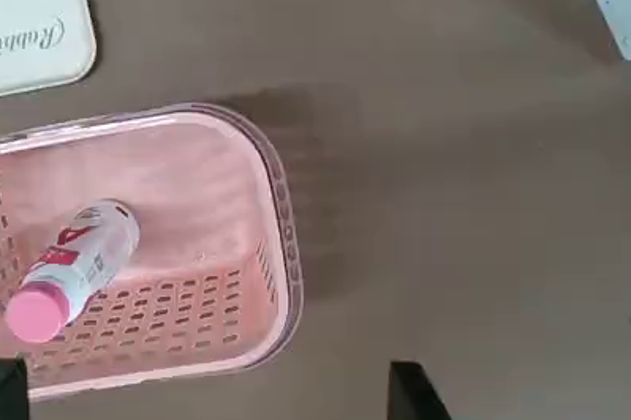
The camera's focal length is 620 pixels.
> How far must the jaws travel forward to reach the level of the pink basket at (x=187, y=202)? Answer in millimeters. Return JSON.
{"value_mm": 441}
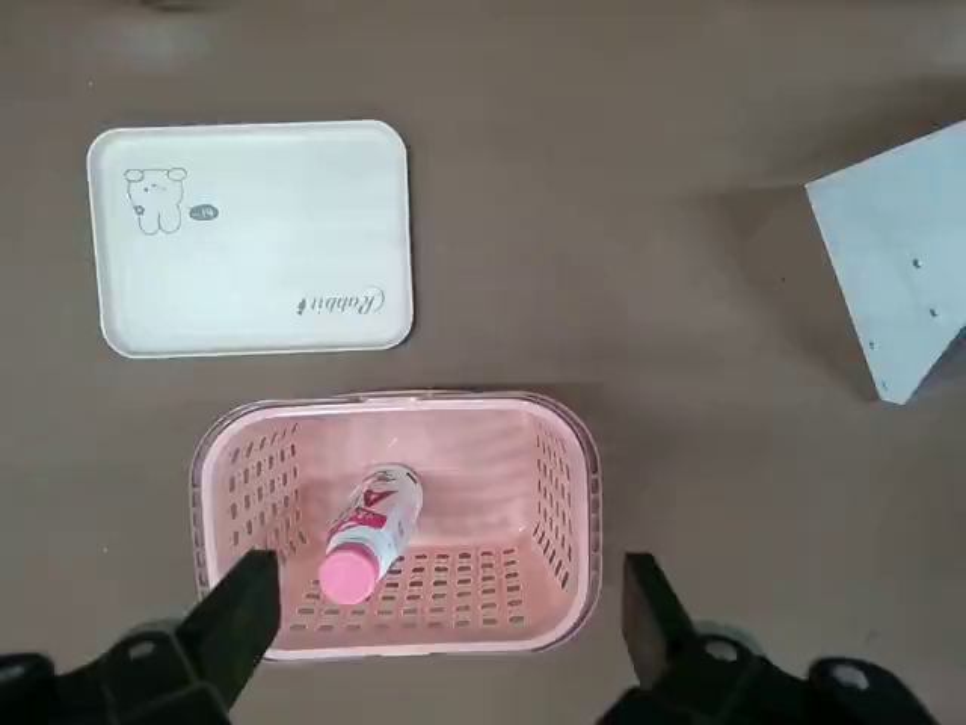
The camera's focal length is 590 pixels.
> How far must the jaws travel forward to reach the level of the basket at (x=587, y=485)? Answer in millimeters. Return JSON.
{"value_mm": 266}
